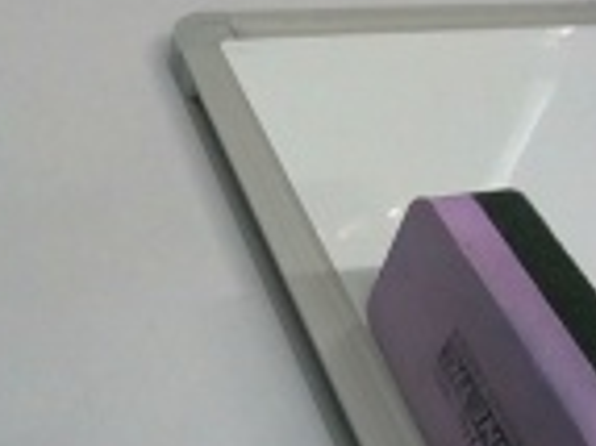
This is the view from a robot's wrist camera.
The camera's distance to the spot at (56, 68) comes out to 0.320 m.
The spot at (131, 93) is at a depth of 0.317 m.
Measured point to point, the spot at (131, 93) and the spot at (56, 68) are 0.030 m apart.
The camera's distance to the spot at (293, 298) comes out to 0.259 m.
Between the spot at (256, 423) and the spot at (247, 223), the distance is 0.070 m.
